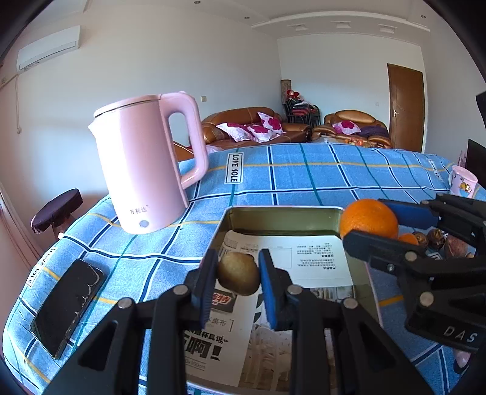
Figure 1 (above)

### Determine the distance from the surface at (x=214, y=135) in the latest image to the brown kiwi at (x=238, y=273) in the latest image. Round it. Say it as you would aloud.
eight feet

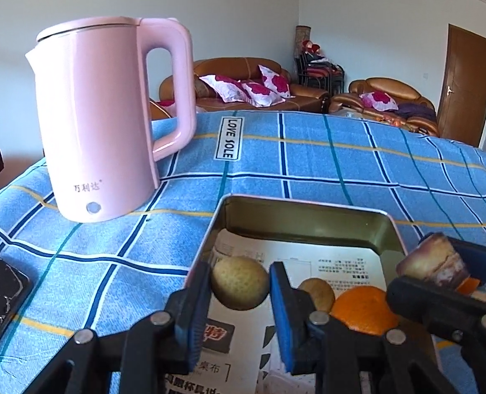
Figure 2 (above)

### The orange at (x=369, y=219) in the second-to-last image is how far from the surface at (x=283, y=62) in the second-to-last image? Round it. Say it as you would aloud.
sixteen feet

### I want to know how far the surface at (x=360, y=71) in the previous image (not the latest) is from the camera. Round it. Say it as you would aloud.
eight feet

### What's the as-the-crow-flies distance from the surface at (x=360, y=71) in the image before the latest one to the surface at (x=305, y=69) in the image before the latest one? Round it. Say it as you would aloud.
four feet

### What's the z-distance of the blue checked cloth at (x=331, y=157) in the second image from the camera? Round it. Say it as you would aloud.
one foot

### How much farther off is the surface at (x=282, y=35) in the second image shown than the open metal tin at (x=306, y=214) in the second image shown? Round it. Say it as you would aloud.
eleven feet

